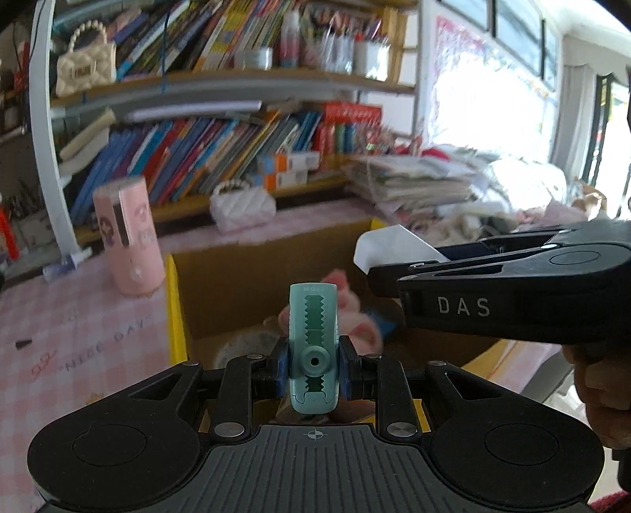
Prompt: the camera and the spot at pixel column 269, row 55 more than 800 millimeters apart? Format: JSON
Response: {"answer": false}

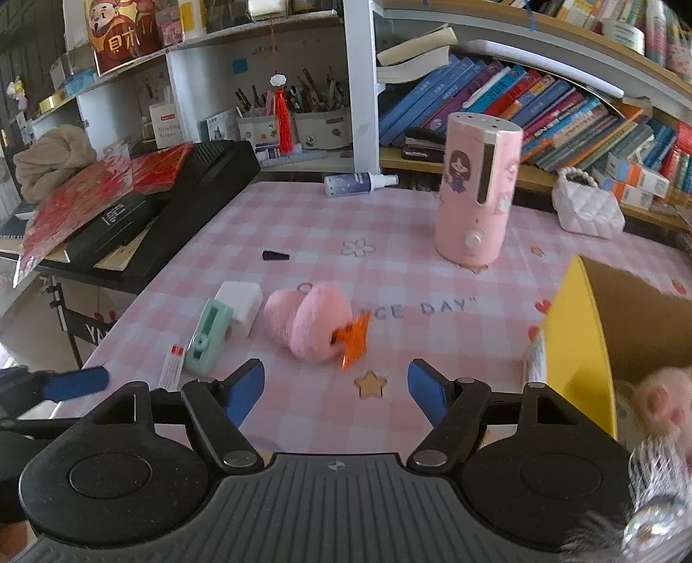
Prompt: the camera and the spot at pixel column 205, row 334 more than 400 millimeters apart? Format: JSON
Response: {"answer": false}

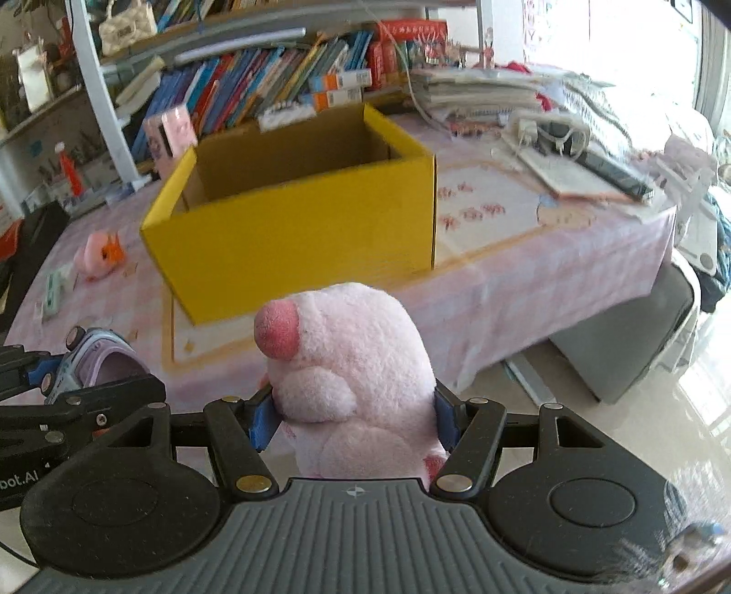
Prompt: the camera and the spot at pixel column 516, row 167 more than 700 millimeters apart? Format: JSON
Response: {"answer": false}

